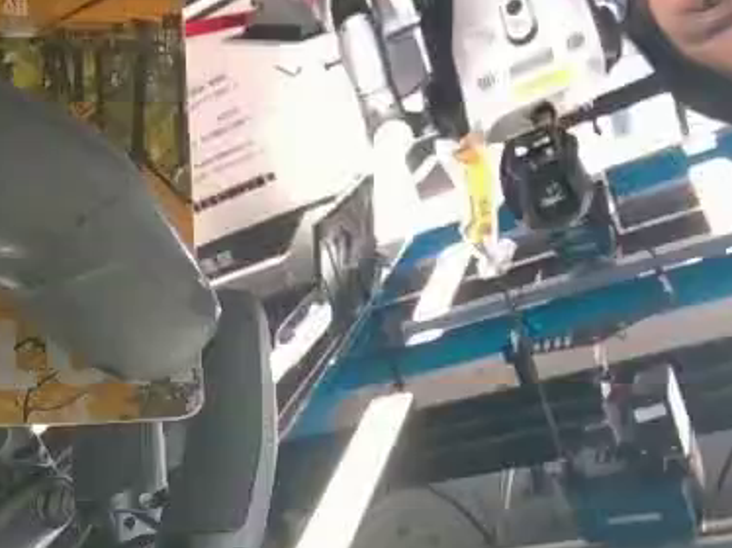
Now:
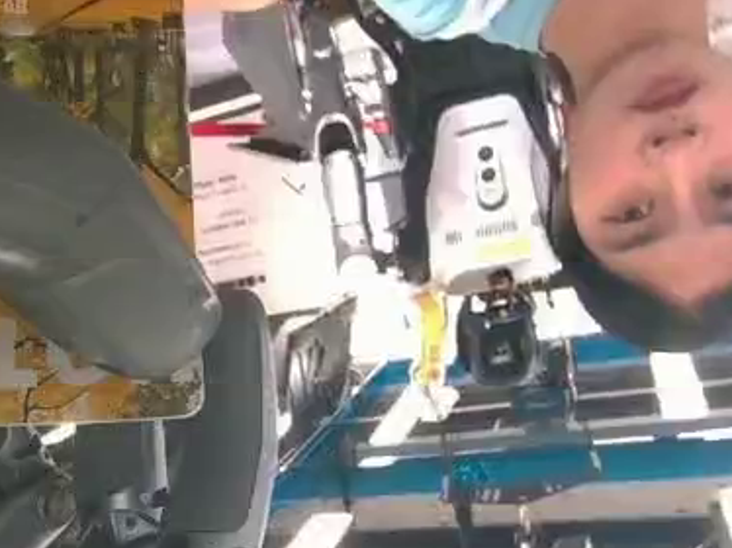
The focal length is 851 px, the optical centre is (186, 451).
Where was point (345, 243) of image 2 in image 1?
[375, 111]
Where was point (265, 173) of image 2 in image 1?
[261, 64]
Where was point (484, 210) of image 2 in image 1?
[515, 46]
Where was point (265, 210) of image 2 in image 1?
[266, 104]
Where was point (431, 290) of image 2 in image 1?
[471, 142]
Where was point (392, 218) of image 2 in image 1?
[419, 75]
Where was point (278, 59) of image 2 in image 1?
out of view
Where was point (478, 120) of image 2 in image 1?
out of view
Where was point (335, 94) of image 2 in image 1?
out of view
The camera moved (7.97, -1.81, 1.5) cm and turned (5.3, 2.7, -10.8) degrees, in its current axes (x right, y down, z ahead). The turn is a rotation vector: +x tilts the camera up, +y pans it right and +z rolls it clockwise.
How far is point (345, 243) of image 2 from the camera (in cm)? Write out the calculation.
In image 1: (375, 111)
Lens distortion: small
With the camera's turn undone = (375, 111) rotated by (-5.3, -2.7, 10.8) degrees = (379, 237)
Shift in x = 379 − 345 = 34 px
Pixels from centre = 379 − 186 = 193 px
Depth = (focal length × move right − pixels from centre × move ahead) / shift = (851 × 7.97 − 193 × 1.5) / 34 = (6782.47 − 289.5) / 34 = 6492.97 / 34 = 191.0 cm
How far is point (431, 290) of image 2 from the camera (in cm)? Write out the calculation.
In image 1: (471, 142)
Lens distortion: small
With the camera's turn undone = (471, 142) rotated by (-5.3, -2.7, 10.8) degrees = (464, 284)
Shift in x = 464 − 431 = 33 px
Pixels from centre = 464 − 186 = 278 px
Depth = (focal length × move right − pixels from centre × move ahead) / shift = (851 × 7.97 − 278 × 1.5) / 33 = (6782.47 − 417) / 33 = 6365.47 / 33 = 192.9 cm
